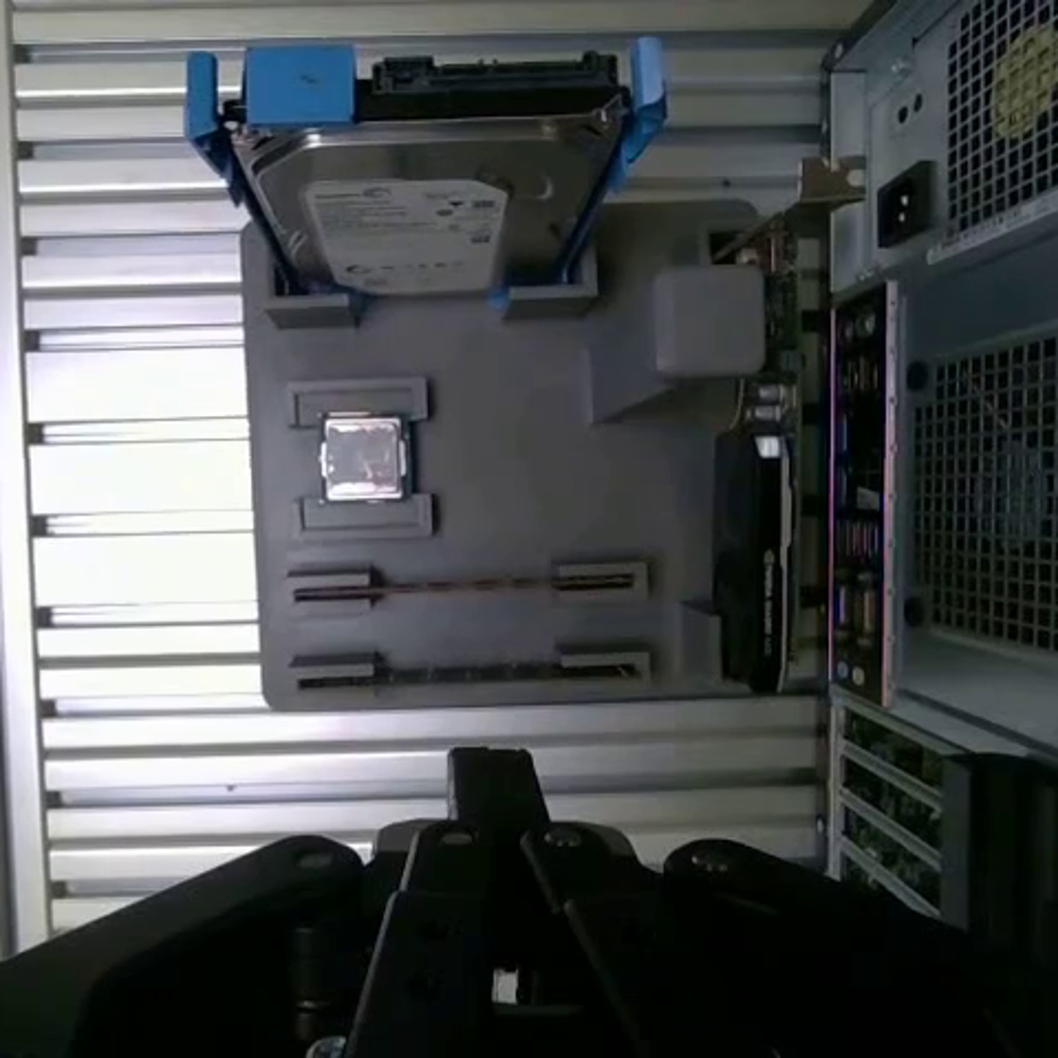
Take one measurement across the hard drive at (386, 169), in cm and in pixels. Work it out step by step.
Physical size ~ 10.9 cm
Edges: (222, 172), (625, 166)
Apparent size = sqrt((625 - 222)**2 + (172 - 166)**2) = 403 px
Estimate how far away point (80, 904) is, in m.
0.379
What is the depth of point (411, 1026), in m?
0.072
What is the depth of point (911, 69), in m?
0.321
